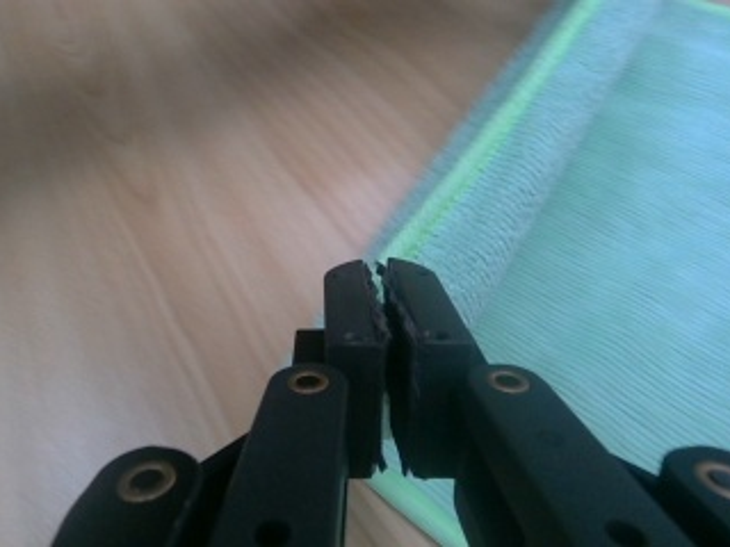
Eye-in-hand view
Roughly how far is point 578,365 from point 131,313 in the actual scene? 15 centimeters
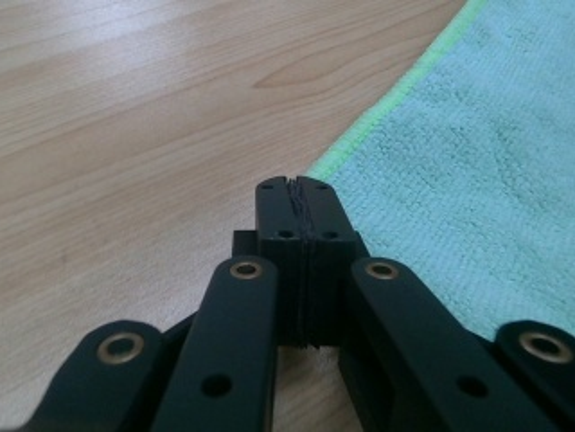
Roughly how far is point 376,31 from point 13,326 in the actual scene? 17 centimeters
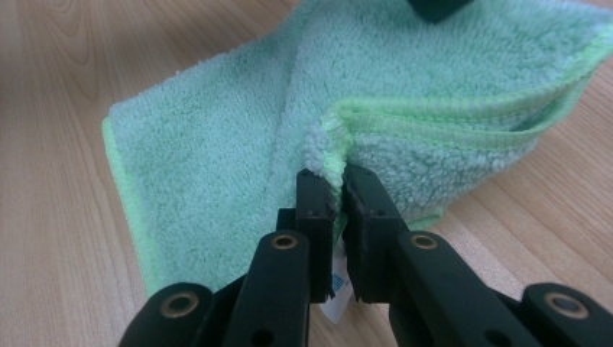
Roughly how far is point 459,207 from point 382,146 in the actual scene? 5 centimeters
